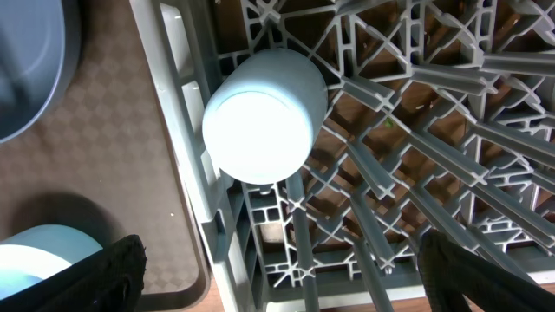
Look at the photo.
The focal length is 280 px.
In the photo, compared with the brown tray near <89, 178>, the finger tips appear lower.
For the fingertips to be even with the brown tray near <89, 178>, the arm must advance 15.6 cm.
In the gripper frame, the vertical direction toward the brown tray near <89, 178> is down.
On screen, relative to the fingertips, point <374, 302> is lower.
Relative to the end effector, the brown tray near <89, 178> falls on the left.
